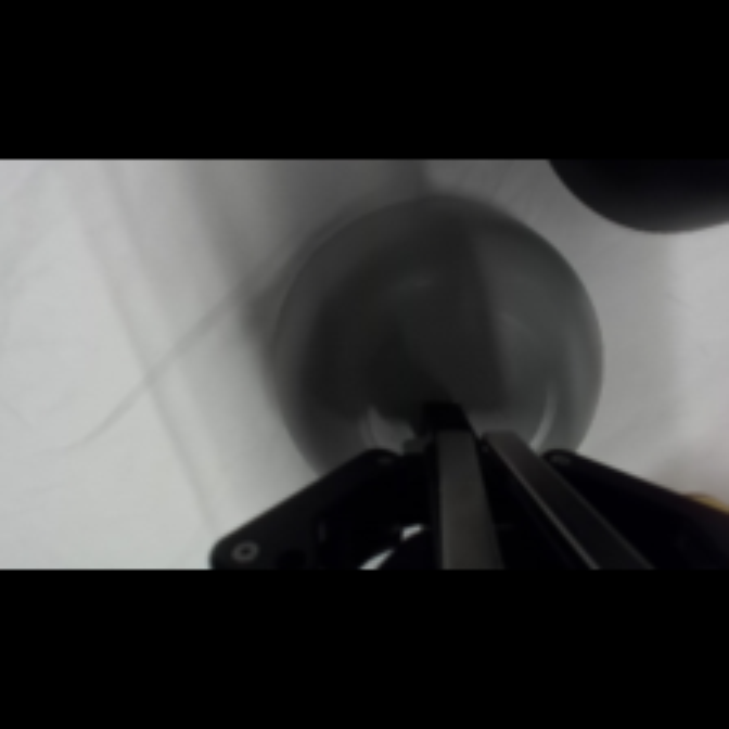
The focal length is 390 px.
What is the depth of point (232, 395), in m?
0.226
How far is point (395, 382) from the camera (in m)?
0.159
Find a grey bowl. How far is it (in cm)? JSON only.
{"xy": [405, 307], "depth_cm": 15.9}
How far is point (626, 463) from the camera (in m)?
0.252
